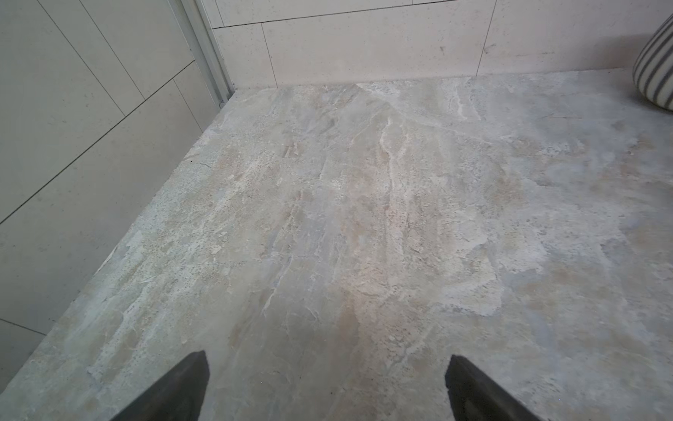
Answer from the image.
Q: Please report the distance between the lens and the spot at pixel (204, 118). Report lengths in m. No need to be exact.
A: Close to 0.40 metres.
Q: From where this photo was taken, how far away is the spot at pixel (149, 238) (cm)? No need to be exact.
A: About 24 centimetres from the camera.
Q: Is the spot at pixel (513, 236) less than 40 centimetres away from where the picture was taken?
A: yes
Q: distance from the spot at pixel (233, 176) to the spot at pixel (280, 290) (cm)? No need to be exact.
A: My estimate is 14 centimetres.
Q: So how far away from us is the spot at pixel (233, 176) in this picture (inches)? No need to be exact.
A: Its depth is about 11 inches.
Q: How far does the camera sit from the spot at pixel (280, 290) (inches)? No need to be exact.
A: I'd say 7 inches.
